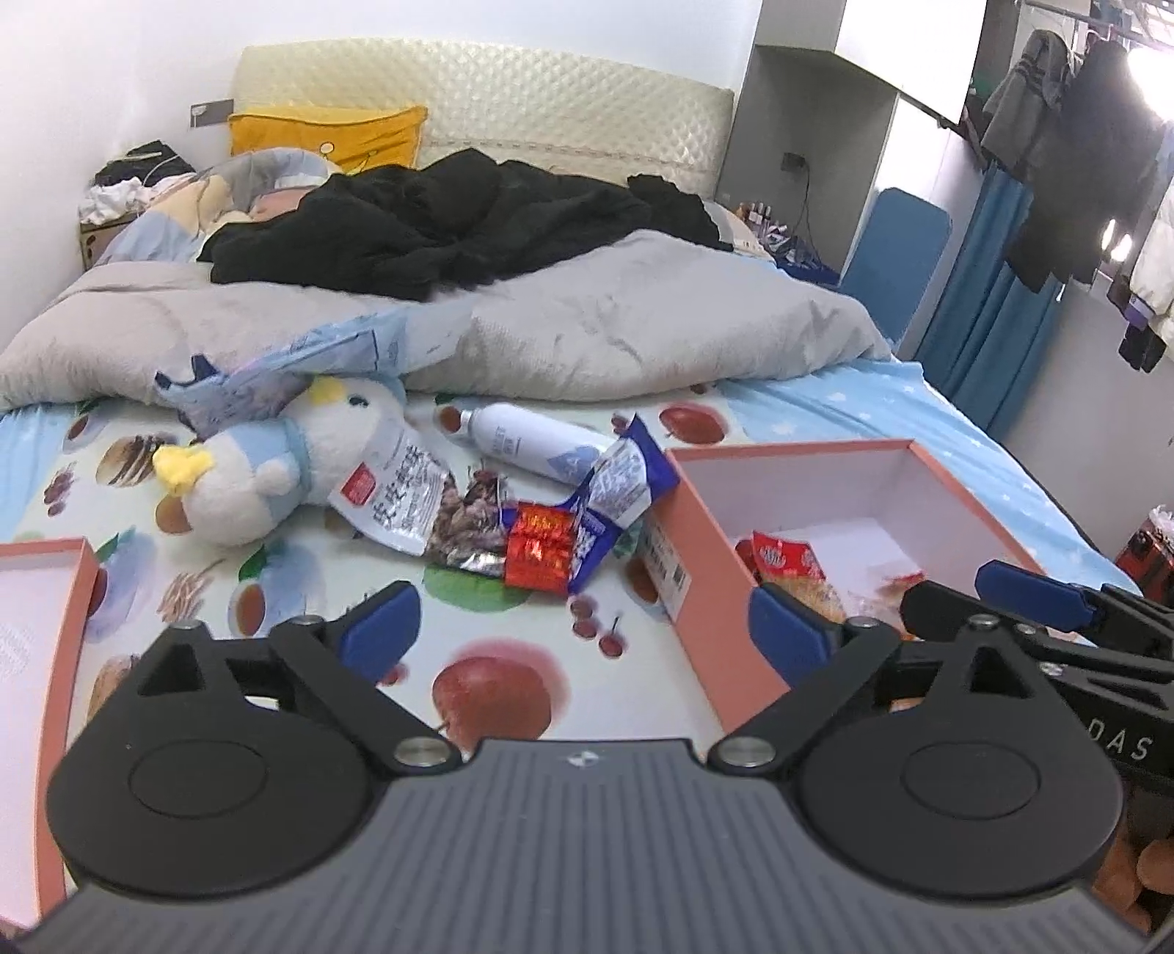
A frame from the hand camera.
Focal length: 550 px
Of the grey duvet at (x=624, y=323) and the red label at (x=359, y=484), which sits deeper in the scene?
The grey duvet is more distant.
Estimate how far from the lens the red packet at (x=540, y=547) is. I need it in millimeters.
The camera is 474 millimeters from the red packet at (x=540, y=547).
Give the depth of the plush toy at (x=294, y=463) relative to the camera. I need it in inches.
I'd estimate 15.9 inches.
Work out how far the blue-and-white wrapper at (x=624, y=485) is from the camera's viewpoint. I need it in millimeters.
449 millimeters or so.
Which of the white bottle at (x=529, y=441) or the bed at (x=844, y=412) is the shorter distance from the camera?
It looks like the white bottle is nearer.
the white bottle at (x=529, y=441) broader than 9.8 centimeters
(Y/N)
N
